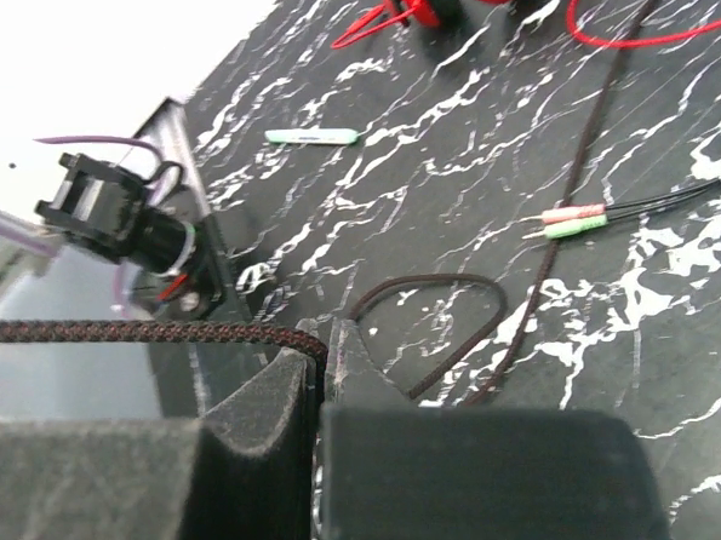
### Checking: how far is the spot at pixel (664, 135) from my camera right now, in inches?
12.1

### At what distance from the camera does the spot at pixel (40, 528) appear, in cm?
2.9

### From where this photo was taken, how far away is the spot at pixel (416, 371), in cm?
34.4

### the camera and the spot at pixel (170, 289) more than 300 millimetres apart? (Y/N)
Y

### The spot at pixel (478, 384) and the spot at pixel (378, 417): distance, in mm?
296

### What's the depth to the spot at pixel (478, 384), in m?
0.316

